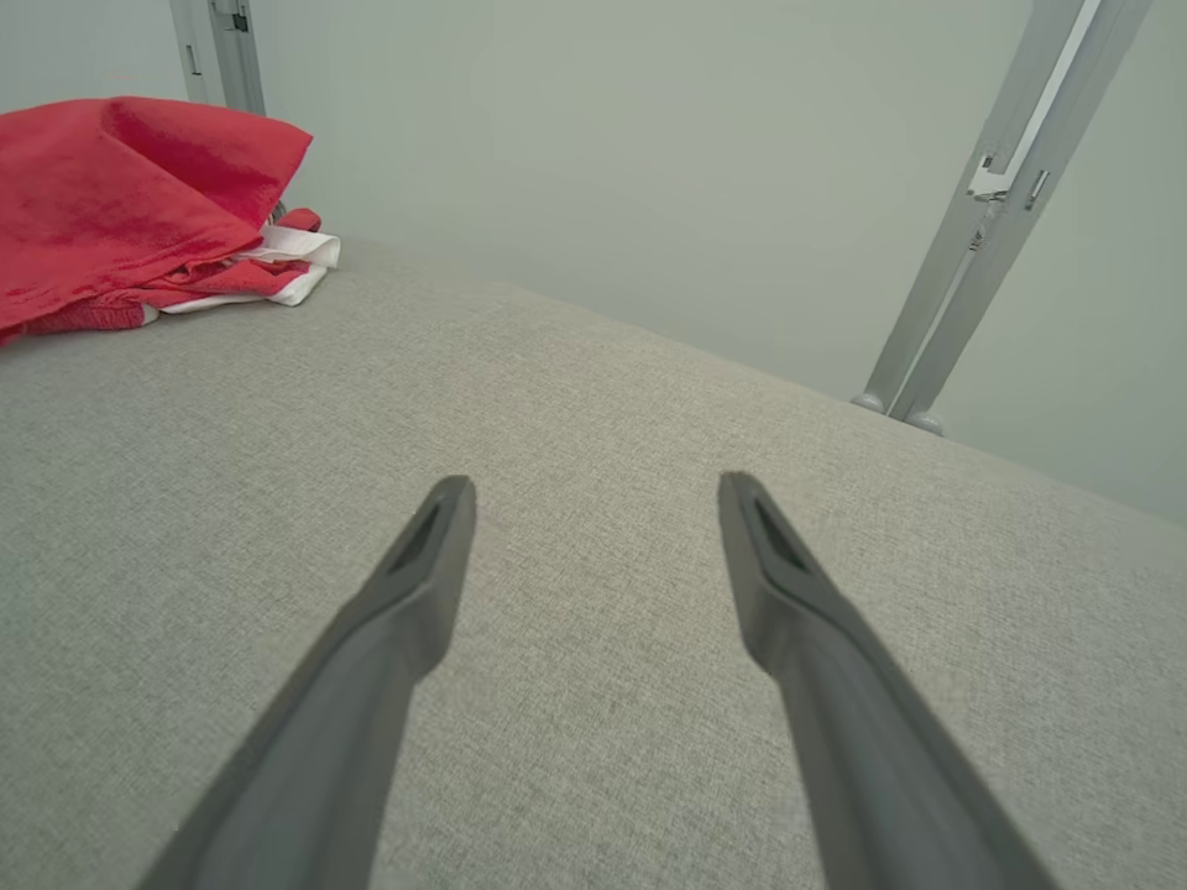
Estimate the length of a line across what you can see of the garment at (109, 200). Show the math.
Actual span: about 14.2 cm
Edge pixels: (93, 100), (131, 327)
Span in the image = sqrt((131 - 93)^2 + (327 - 100)^2) = 230 px
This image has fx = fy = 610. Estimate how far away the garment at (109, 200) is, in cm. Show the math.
Distance = focal length * actual span / span in the image = 610 * 14.2 / 230 = 37.7 cm
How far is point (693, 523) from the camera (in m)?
0.302
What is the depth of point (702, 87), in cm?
64.5
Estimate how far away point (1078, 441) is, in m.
0.631
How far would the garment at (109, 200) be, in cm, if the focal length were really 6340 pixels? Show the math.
Distance = focal length * actual span / span in the image = 6340 * 14.2 / 230 = 391.4 cm
